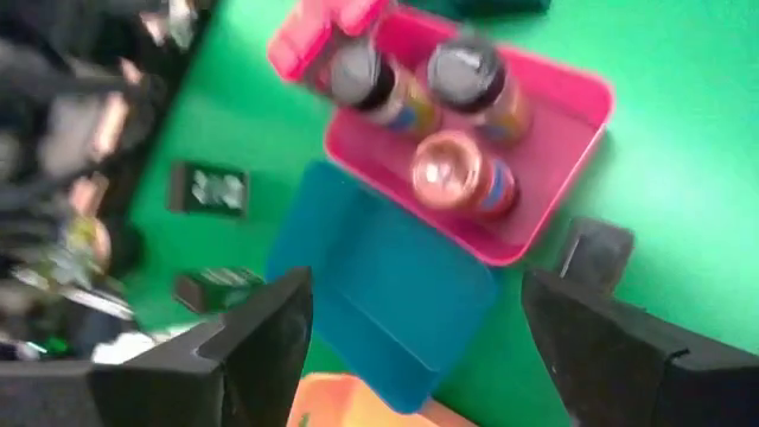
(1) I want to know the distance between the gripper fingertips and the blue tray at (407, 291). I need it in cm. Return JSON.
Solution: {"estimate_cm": 24.2}
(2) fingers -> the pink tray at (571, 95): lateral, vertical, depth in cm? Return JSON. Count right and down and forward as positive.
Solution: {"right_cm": 11.7, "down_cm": -4.1, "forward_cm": 17.7}
